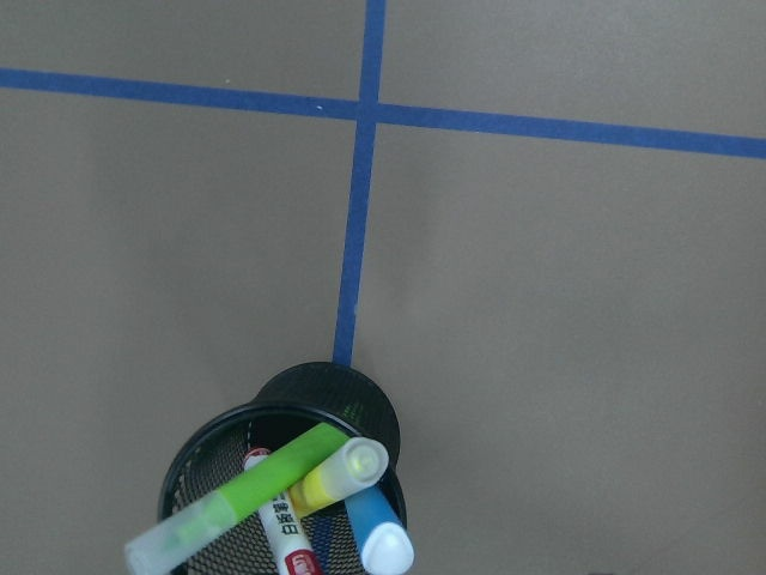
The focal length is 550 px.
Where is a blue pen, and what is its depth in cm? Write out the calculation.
Location: (387, 551)
Edge pixels: (356, 542), (402, 524)
Span in the image = sqrt((402 - 356)**2 + (542 - 524)**2) = 49 px
Physical span ~ 1.5 cm
Depth = focal length * physical span / span in the image = 550 * 1.5 / 49 = 16.8 cm
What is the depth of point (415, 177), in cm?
28.7
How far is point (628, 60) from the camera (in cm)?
28.0
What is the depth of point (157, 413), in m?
0.297
